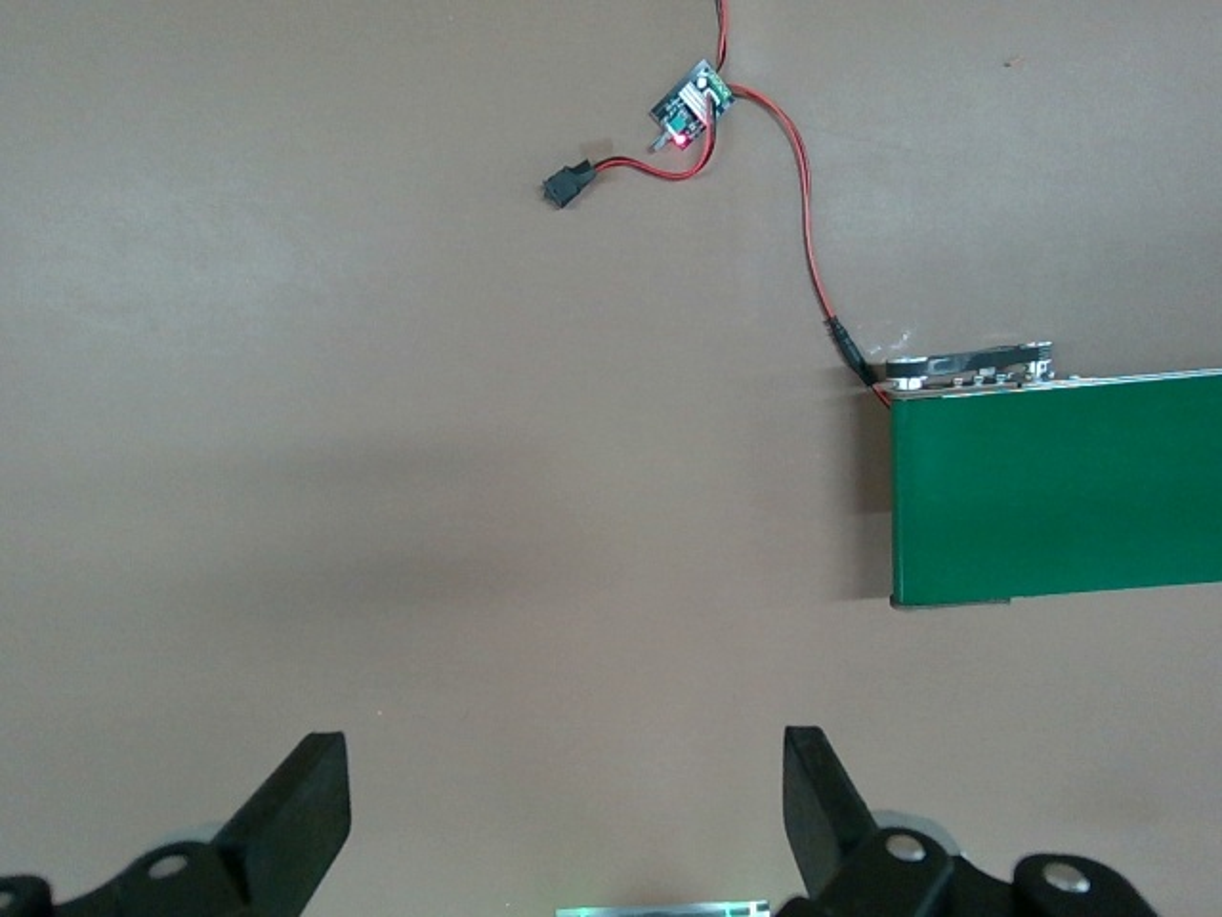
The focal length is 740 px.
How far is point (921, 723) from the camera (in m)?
0.62
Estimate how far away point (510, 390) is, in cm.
57.1
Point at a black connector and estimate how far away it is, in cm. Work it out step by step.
Location: (569, 180)
Endpoints: (549, 200), (588, 160)
Span in the image = √((588 - 549)² + (200 - 160)²) = 56 px
True span ≈ 3.9 cm
Distance from the camera = focal length · true span / span in the image = 740 · 3.9 / 56 = 51.5 cm
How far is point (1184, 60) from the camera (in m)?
0.51
